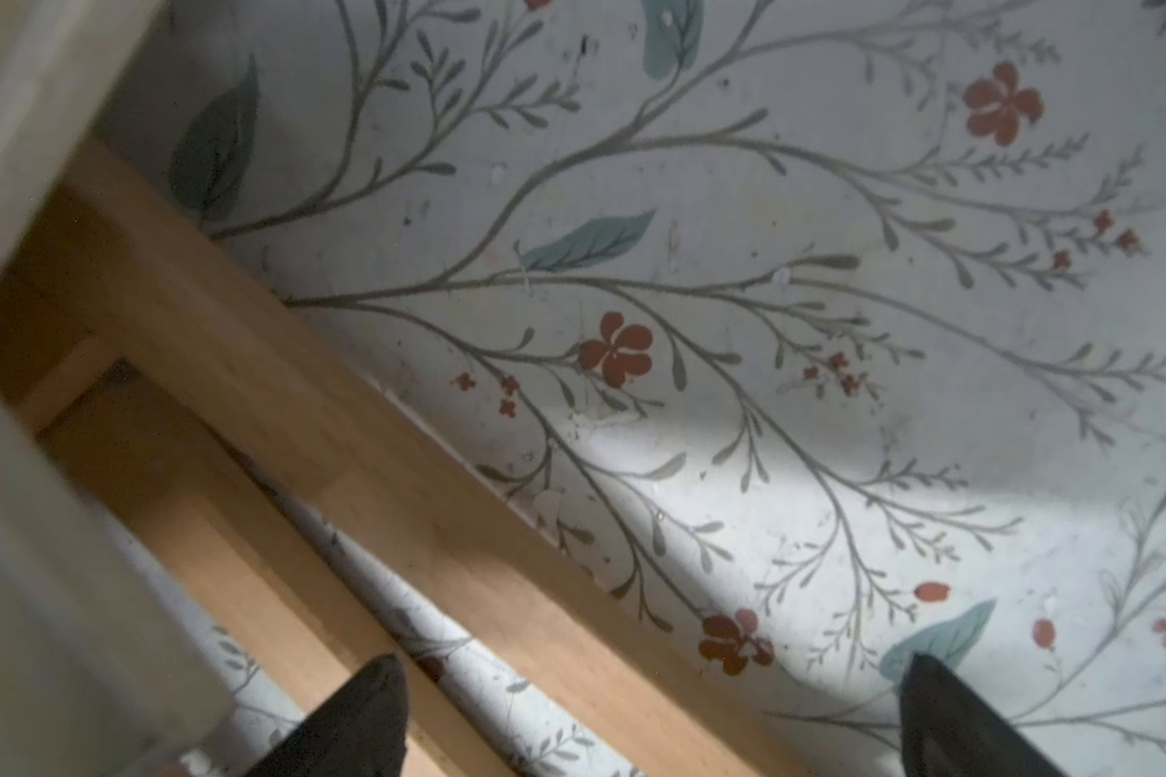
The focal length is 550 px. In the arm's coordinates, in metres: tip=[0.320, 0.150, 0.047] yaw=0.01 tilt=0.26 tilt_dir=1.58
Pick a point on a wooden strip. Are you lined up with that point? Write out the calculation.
Wooden strip: pixel (269, 600)
Where the gripper would land: (664, 563)
Error right in the picture ≈ -0.086 m
Error up in the picture ≈ 0.001 m
Picture right, in the arm's axes = (cos(yaw), sin(yaw)) = (cos(0.01), sin(0.01)) = (1.000, 0.010)
Picture up, in the arm's axes = (-sin(yaw), cos(yaw)) = (-0.010, 1.000)
Move = error right · picture right + error up · picture up = -0.086 · (1.000, 0.010) + 0.001 · (-0.010, 1.000) = (-0.086, 0.000) m
Goal = tip + move = (0.320, 0.150) + (-0.086, 0.000) = (0.234, 0.150) m
Distance to move = √((-0.086)² + 0.000²) = 0.086 m
Lined up (within 0.02 m)? 0.086 ≥ 0.02, so no
